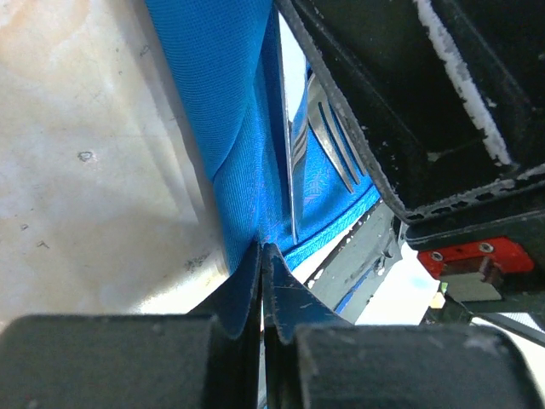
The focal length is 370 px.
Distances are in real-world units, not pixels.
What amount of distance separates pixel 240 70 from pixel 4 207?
65mm

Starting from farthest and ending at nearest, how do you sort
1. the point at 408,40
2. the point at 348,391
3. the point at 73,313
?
1. the point at 73,313
2. the point at 408,40
3. the point at 348,391

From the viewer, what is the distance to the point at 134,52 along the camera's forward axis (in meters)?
0.085

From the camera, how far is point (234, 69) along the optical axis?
9.8 cm

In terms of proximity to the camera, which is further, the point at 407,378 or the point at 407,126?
the point at 407,126

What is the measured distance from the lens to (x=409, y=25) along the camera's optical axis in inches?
2.60

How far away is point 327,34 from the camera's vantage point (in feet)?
0.249

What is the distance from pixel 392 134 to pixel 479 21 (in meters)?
0.025

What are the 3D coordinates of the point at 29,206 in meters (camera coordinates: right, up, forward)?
(-0.052, 0.000, 0.077)

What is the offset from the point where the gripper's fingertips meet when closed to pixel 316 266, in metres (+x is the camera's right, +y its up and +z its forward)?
(0.031, -0.018, 0.077)

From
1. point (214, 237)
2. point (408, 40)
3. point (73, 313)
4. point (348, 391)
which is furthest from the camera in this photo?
point (214, 237)

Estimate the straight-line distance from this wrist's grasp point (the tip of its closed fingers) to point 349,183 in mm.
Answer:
61

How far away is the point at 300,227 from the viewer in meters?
0.164

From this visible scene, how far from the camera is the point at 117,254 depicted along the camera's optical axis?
3.98 inches

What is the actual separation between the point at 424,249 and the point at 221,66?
0.216 feet

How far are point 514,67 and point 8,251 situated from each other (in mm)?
104

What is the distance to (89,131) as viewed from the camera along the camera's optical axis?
83 mm

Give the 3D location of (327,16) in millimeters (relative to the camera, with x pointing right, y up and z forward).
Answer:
(11, 38, 74)

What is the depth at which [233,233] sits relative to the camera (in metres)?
0.134

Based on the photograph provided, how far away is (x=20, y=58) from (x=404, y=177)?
79mm

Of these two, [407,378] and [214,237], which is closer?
[407,378]

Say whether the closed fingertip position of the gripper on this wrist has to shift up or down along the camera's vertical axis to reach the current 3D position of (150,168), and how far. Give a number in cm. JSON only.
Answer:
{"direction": "up", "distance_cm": 2.9}

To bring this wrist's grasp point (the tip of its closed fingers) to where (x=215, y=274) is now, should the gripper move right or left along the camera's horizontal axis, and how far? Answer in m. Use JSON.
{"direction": "left", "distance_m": 0.019}

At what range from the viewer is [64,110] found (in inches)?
3.01

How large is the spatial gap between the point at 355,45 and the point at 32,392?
75mm

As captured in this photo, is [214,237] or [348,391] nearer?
[348,391]

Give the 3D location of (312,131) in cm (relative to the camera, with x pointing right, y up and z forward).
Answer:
(1.6, 2.9, 14.8)
